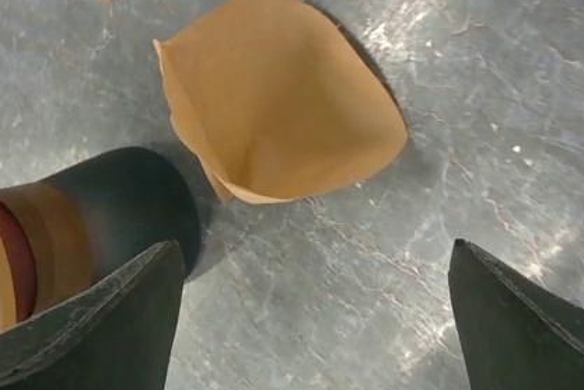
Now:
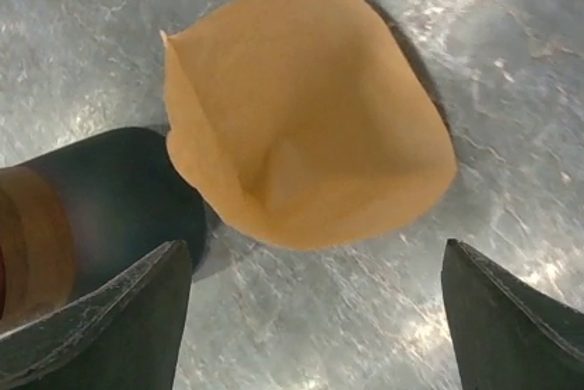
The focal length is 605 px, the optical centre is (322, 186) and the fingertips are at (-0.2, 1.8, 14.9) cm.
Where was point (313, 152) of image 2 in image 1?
[286, 140]
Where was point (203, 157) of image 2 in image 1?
[199, 144]
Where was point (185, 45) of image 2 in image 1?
[175, 50]
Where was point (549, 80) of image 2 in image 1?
[470, 51]
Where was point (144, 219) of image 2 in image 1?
[144, 225]
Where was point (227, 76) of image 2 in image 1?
[209, 79]
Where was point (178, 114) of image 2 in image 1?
[176, 107]
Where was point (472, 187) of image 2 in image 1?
[422, 148]
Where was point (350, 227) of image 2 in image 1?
[323, 186]
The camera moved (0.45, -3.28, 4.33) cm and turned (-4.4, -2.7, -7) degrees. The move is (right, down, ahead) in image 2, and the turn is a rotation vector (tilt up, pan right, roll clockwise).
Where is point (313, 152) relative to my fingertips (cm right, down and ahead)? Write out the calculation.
Match in image 1: (286, 140)
Lens distortion: small
Without the rotation = (286, 140) rotated by (4.4, 2.7, 7) degrees = (323, 91)
Shift in y = 91 − 152 = -61 px
Pixels from centre = 91 − 186 = -95 px
Depth = (focal length × move down − pixels from centre × move ahead) ÷ shift = (605 × (-3.28) − (-95) × 4.33) ÷ (-61) = (-1984.4 − (-411.35)) ÷ (-61) = -1573.05 ÷ (-61) = 25.8 cm
Right of the camera = (x − centre x) × depth ÷ focal length = (313 − 322) × 25.8 ÷ 605 = -0.4 cm
Down from the camera = (y − centre y) × depth ÷ focal length = (152 − 186) × 25.8 ÷ 605 = -1.4 cm
Offset = (right, down, depth) − fingertips = (-0.4, -1.4, 25.8) − (-0.2, 1.8, 14.9) = (-0.2, -3.2, 10.9) cm
Between the fingers? no
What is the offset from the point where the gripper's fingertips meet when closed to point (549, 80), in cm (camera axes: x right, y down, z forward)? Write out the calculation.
Match in image 1: (470, 51)
Lens distortion: small
Without the rotation = (470, 51) rotated by (4.4, 2.7, 7) degrees = (523, 21)
Shift in y = 21 − 80 = -59 px
Pixels from centre = 21 − 186 = -165 px
Depth = (focal length × move down − pixels from centre × move ahead) ÷ shift = (605 × (-3.28) − (-165) × 4.33) ÷ (-59) = (-1984.4 − (-714.45)) ÷ (-59) = -1269.95 ÷ (-59) = 21.5 cm
Right of the camera = (x − centre x) × depth ÷ focal length = (549 − 322) × 21.5 ÷ 605 = 8.1 cm
Down from the camera = (y − centre y) × depth ÷ focal length = (80 − 186) × 21.5 ÷ 605 = -3.8 cm
Offset = (right, down, depth) − fingertips = (8.1, -3.8, 21.5) − (-0.2, 1.8, 14.9) = (8.3, -5.6, 6.6) cm
Between the fingers? no
